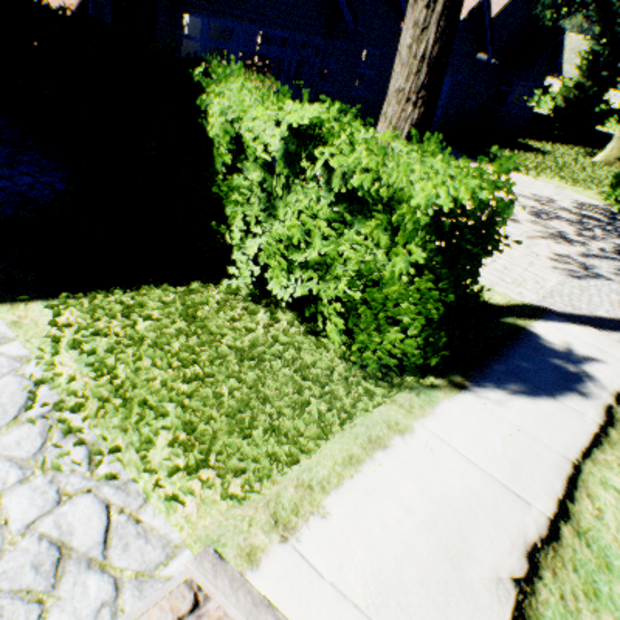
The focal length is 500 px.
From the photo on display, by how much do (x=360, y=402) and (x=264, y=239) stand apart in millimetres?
1948

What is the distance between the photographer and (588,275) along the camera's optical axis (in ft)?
29.8

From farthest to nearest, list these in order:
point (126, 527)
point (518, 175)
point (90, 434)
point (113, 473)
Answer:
1. point (518, 175)
2. point (90, 434)
3. point (113, 473)
4. point (126, 527)

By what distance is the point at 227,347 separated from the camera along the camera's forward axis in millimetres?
4883

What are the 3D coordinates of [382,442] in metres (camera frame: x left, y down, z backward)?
(-0.60, 1.08, -4.20)

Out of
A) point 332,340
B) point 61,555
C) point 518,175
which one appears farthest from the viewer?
point 518,175

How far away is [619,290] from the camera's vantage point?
8.68m

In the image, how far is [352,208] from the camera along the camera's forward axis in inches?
179

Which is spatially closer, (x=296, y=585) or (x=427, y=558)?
(x=296, y=585)

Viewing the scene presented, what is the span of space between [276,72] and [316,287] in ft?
84.2

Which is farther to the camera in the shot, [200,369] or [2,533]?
[200,369]

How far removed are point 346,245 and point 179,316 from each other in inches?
75.5

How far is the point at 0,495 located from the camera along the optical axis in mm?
3246

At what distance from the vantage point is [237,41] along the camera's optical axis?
37.9 feet

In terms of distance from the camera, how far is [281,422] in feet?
13.8

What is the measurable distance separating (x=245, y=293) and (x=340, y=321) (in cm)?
155

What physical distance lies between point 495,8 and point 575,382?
72.0 feet

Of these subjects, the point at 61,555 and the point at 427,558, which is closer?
the point at 61,555

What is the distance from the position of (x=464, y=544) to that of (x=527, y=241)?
26.3 feet

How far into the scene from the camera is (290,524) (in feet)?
11.2

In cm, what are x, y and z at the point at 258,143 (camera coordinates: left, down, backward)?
(53, -175, -504)

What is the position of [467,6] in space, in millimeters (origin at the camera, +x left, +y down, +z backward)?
(-5775, -11119, -17280)

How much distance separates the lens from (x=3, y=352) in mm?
4282
